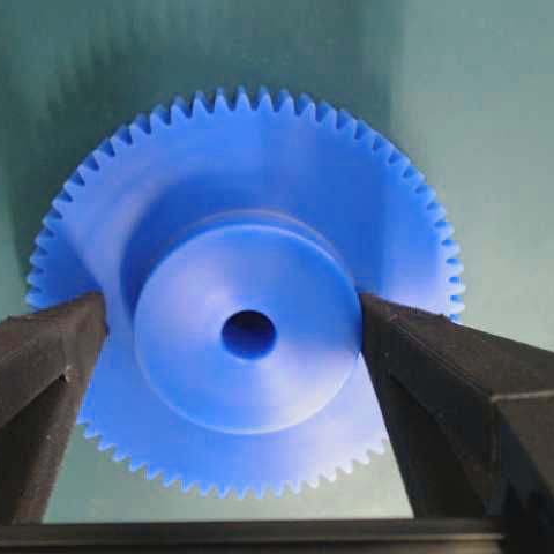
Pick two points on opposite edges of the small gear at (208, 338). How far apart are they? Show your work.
Actual span ≈ 10.1 cm
Opposite edges: (133, 470), (341, 109)
Span in pixels = √((341 − 133)² + (470 − 109)²) = 417 px
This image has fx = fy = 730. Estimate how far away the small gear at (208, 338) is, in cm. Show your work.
Depth = focal length × actual span / span in pixels = 730 × 10.1 / 417 = 17.7 cm
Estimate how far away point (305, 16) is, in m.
0.165
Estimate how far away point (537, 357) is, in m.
0.111
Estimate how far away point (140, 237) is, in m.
0.165
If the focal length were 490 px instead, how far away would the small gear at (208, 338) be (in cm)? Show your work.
Depth = focal length × actual span / span in pixels = 490 × 10.1 / 417 = 11.9 cm
